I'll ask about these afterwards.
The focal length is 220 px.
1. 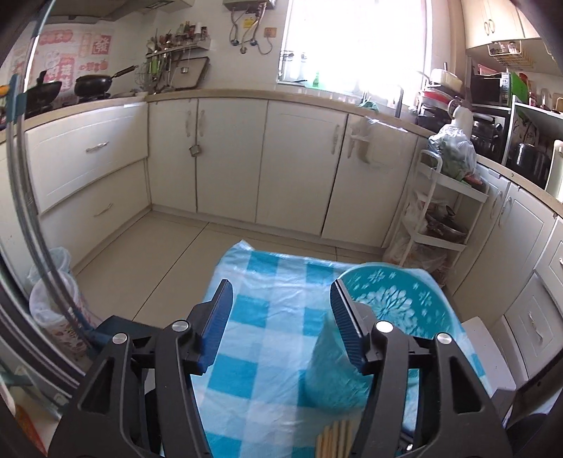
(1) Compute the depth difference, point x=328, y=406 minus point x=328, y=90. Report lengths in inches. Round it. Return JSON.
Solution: {"answer_in": -43}
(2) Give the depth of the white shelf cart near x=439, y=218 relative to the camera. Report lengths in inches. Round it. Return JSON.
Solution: {"answer_in": 33}
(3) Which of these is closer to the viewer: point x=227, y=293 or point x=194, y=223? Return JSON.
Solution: {"answer": "point x=227, y=293"}
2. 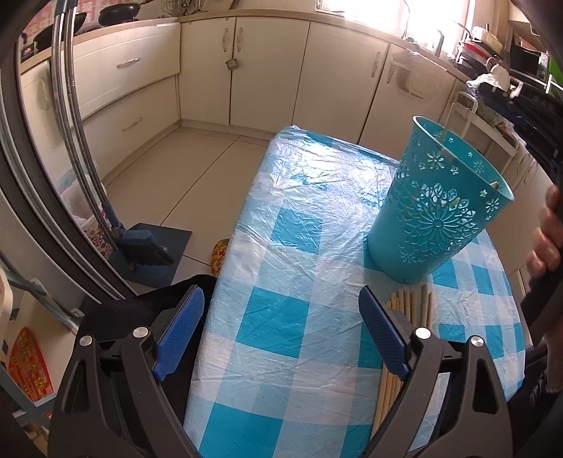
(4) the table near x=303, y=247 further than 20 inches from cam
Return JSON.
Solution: {"answer": false}
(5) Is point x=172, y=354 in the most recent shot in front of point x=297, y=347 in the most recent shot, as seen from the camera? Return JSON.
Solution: {"answer": true}
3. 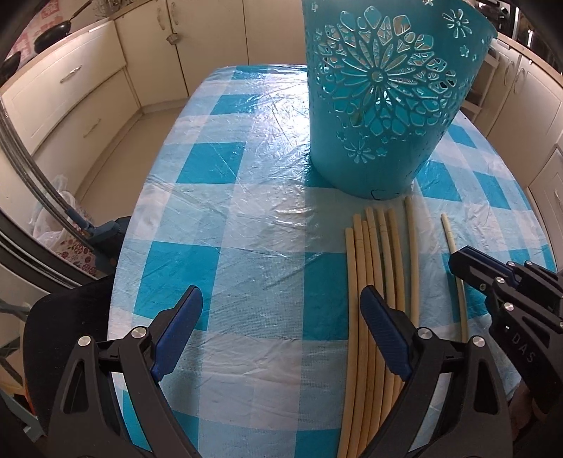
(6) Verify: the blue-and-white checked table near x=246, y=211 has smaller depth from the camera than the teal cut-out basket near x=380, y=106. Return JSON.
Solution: {"answer": false}
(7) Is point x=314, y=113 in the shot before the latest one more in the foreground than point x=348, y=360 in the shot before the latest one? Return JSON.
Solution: {"answer": false}
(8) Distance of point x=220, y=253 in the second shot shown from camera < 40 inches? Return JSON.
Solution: {"answer": true}
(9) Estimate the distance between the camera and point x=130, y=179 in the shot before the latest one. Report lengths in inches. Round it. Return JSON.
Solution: {"answer_in": 35}
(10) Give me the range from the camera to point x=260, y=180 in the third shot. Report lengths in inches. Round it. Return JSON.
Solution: {"answer_in": 7}
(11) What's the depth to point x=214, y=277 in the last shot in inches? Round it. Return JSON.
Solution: {"answer_in": 5}
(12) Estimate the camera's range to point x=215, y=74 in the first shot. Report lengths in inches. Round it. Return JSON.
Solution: {"answer_in": 49}
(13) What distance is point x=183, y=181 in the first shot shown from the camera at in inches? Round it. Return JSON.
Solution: {"answer_in": 45}
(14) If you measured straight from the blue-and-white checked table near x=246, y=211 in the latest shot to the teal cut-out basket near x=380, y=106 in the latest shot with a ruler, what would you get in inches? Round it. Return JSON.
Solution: {"answer_in": 4}
